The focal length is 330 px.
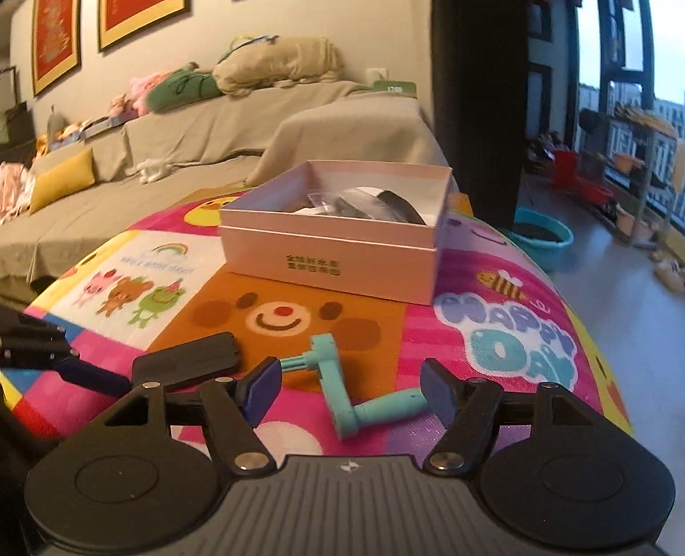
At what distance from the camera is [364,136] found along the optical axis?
523 mm

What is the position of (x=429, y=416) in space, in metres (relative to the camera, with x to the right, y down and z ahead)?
(0.050, 0.080, 0.174)

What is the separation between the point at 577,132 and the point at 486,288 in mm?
3538

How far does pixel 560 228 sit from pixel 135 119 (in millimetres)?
2068

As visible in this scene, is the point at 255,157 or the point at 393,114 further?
the point at 255,157

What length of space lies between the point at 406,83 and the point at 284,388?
1.120 meters

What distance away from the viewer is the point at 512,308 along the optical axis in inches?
10.08

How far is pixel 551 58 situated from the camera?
2434mm

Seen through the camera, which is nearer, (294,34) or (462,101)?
(462,101)

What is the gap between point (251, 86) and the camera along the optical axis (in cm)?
107.9

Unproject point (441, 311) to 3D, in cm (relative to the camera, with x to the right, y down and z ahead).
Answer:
(7.9, 2.6, 25.5)

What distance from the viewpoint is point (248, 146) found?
116.7 cm

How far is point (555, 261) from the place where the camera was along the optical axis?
4.021 feet

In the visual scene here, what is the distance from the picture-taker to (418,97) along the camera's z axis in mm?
963

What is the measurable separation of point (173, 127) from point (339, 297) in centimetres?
133.3

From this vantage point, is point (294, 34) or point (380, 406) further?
point (294, 34)

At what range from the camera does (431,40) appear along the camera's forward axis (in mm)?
663
